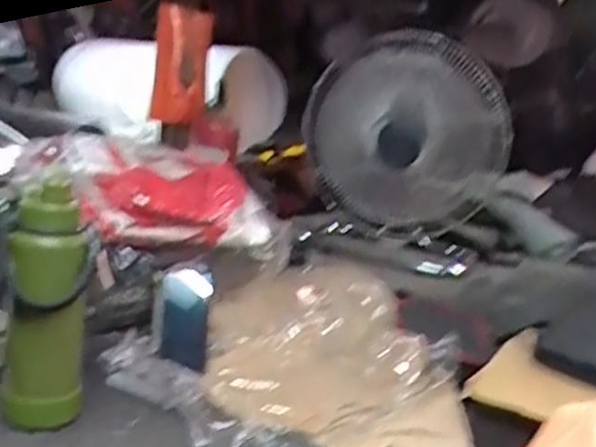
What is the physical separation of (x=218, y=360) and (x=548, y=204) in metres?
1.599

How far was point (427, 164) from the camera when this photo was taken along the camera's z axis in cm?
176.1

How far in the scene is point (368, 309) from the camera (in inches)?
54.80

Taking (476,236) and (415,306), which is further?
(476,236)

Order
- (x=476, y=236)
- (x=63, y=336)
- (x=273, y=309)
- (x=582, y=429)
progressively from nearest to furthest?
(x=582, y=429) < (x=63, y=336) < (x=273, y=309) < (x=476, y=236)

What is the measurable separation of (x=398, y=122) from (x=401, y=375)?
0.785 meters

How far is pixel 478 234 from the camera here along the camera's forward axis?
1.813m

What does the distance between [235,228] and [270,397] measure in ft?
1.215

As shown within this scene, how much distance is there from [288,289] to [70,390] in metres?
0.583

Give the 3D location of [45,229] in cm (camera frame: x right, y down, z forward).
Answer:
(-29.6, 0.7, 79.6)

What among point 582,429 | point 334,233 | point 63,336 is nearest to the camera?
point 582,429

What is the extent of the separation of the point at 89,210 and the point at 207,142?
2.680 ft

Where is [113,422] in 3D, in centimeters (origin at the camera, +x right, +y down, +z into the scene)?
(-22.7, 24.6, 84.1)

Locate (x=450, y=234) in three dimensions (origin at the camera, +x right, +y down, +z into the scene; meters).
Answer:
(0.400, 0.030, 1.801)

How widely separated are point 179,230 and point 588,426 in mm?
1062

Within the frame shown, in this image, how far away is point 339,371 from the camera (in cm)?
109.5

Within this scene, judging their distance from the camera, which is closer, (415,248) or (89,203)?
(89,203)

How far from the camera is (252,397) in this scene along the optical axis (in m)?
1.016

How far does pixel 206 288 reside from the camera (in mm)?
1177

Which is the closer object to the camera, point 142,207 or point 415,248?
point 142,207

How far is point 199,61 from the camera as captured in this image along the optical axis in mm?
1953

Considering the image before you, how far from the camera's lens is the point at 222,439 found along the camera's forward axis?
791 millimetres

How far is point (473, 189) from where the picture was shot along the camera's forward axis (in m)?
1.904
